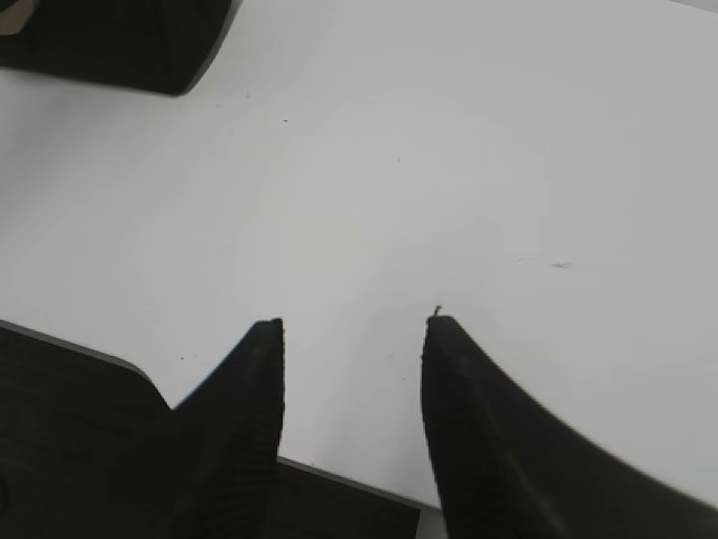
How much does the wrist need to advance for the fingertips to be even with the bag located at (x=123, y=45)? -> Counting only the direction the gripper points, the bag located at (x=123, y=45) is ahead of the jaw tips by 13.6 inches.
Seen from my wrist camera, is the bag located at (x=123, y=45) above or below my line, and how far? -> The TCP, moving up or down in the tool frame to center on the bag located at (x=123, y=45), needs to go 1.6 inches up.
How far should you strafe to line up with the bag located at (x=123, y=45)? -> The left/right gap between the gripper fingers and the bag located at (x=123, y=45) measures 6.6 inches to the left.
